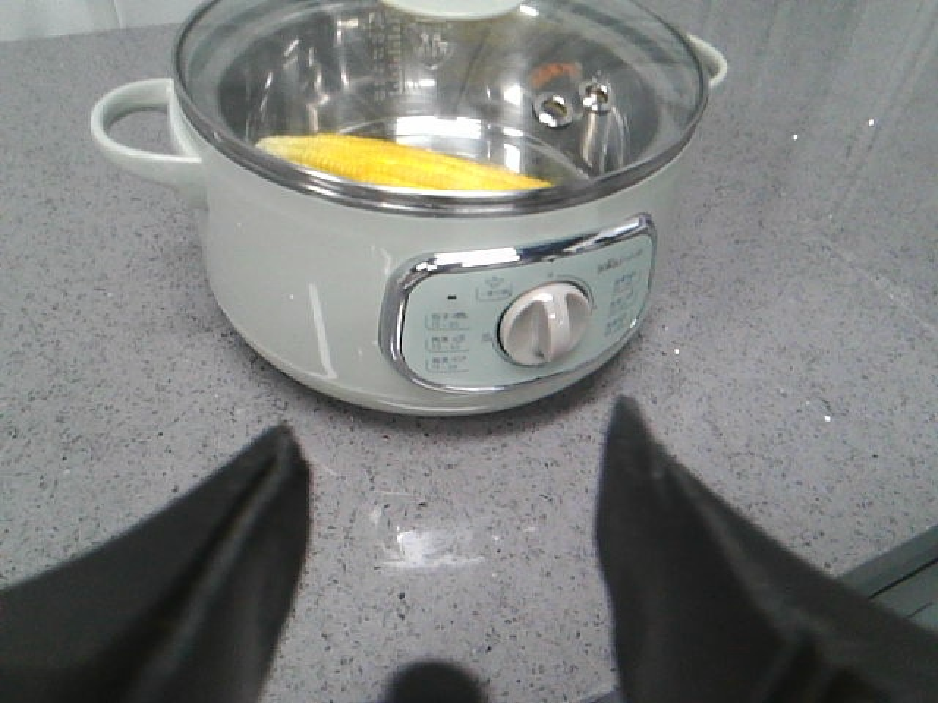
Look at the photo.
If a radar at the camera scanned the scene, which of the knob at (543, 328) or the lid would give the longer echo delay?
the lid
In the camera image, is it false that the knob isn't on the yellow corn's right?
yes
Which is horizontally closer to the right edge of the image, the yellow corn or the knob?
the knob
